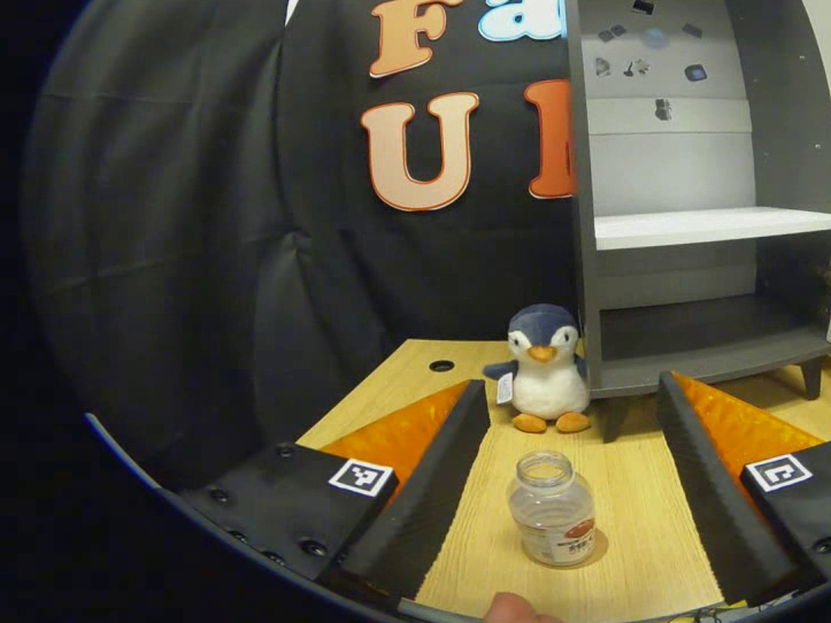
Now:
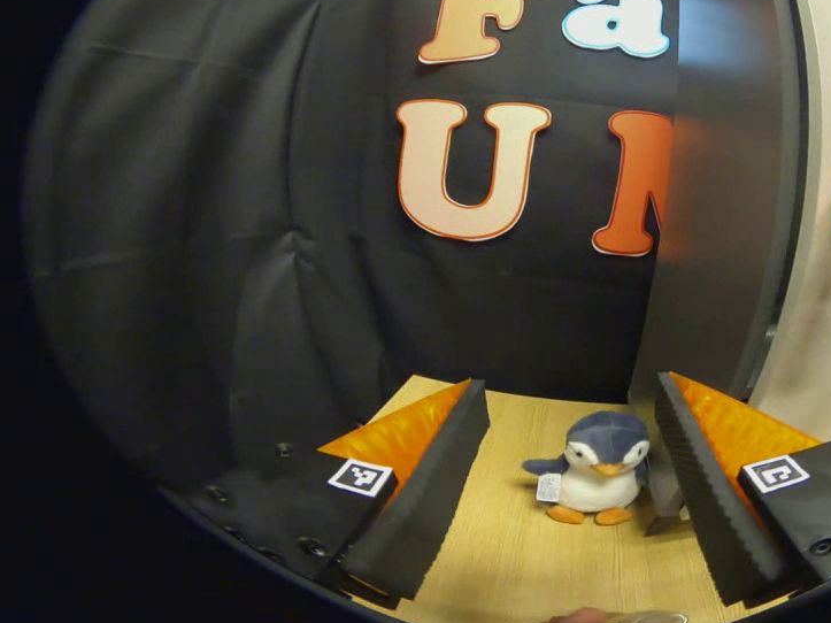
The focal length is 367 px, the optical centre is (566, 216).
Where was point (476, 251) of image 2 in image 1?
[440, 218]
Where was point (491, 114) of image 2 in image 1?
[433, 106]
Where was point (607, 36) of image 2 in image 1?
[515, 28]
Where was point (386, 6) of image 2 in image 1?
[336, 36]
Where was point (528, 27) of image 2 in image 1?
[451, 33]
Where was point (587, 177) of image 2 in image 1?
[516, 140]
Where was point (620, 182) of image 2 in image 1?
[542, 139]
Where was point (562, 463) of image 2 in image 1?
[514, 364]
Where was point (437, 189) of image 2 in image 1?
[401, 173]
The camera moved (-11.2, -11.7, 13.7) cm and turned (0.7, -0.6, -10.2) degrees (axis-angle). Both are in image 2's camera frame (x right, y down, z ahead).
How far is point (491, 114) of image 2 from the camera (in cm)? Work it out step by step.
Match in image 1: (433, 106)
Lens distortion: too large to triangulate
Estimated depth ≈ 68.7 cm
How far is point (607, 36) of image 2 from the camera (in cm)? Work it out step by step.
Match in image 1: (515, 28)
Lens distortion: too large to triangulate
Estimated depth ≈ 70.3 cm
